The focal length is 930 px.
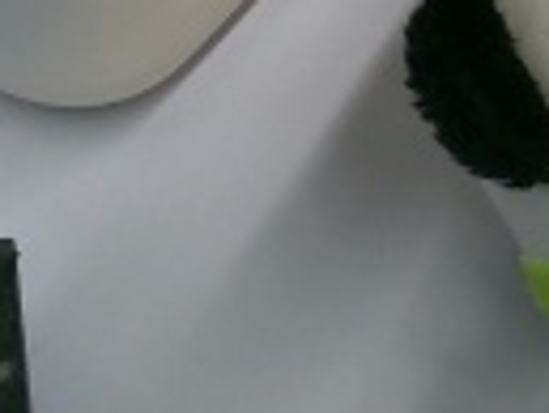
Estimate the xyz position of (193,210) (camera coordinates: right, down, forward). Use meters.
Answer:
(-0.018, 0.001, 0.211)

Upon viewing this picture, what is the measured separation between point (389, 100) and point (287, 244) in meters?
0.05

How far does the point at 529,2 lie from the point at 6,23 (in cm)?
10.1

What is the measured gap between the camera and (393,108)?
229 millimetres

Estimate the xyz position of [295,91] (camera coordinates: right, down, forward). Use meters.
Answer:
(0.006, -0.028, 0.230)

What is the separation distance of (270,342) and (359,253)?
3.0 cm

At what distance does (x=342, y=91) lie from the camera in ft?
0.76

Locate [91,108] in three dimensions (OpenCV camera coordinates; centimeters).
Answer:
(-4.3, -2.3, 22.5)

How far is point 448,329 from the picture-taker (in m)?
0.20

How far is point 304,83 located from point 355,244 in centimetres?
4.7

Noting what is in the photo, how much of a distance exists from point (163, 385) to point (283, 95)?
0.08 metres

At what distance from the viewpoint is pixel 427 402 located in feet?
0.62

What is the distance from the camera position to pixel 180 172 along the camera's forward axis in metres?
0.22

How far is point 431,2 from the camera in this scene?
16.0 cm

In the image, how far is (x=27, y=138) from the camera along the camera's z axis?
0.722 feet

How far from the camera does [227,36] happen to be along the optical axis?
0.24 meters

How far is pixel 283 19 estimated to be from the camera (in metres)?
0.24
